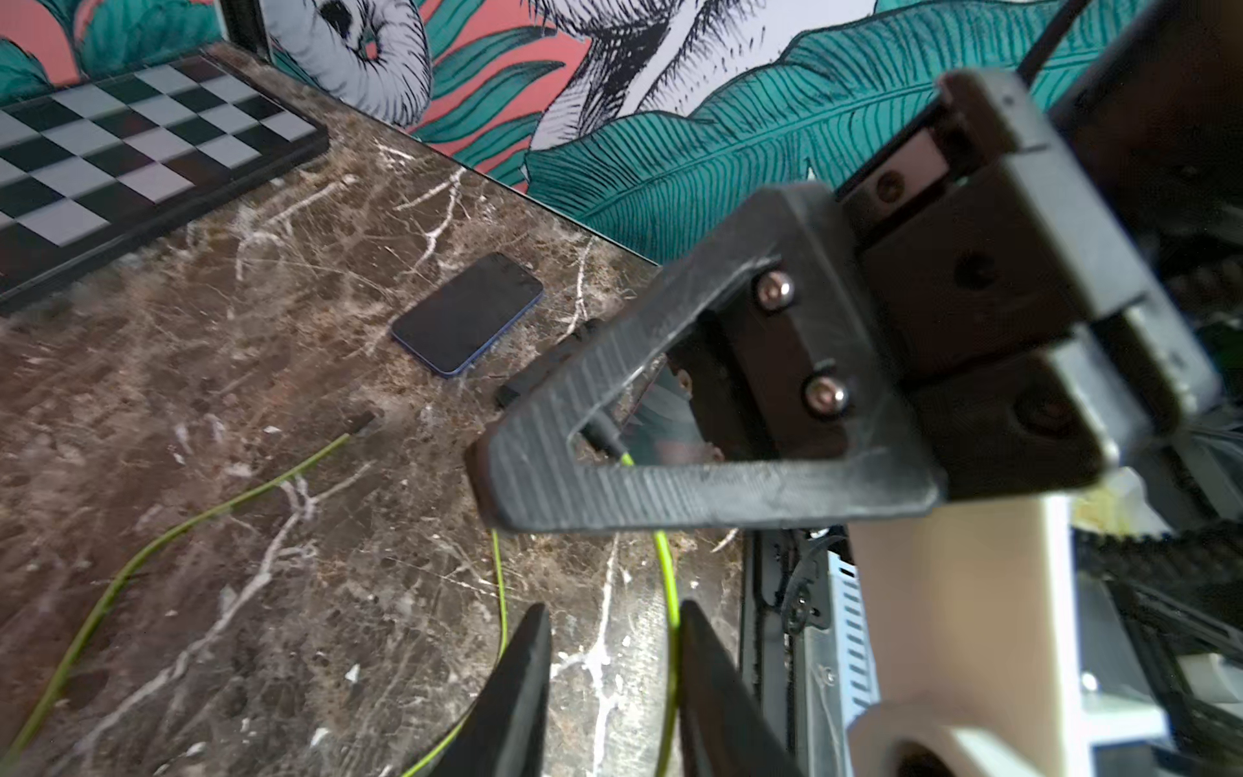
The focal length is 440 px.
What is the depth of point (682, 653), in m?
0.083
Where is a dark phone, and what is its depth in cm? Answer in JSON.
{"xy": [447, 330], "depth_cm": 39.6}
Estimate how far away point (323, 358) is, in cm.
35.0
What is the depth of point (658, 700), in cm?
30.5
